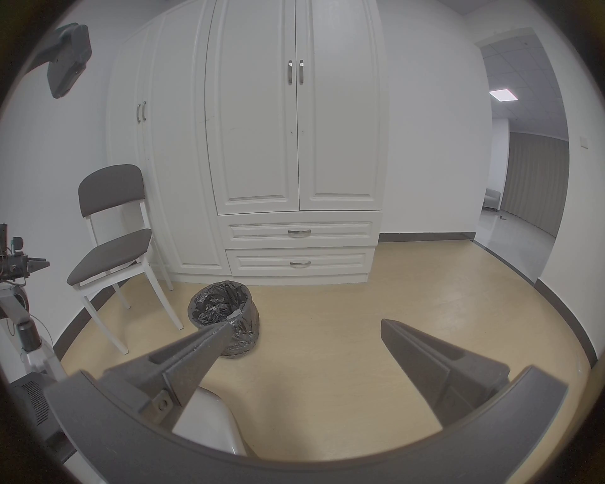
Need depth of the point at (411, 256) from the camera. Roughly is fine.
about 119 cm

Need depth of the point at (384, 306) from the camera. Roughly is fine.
about 77 cm

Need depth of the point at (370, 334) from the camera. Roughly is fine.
about 63 cm

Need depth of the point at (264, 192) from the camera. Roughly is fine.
about 70 cm

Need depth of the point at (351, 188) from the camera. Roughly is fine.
about 69 cm

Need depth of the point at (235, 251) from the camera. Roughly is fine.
about 82 cm

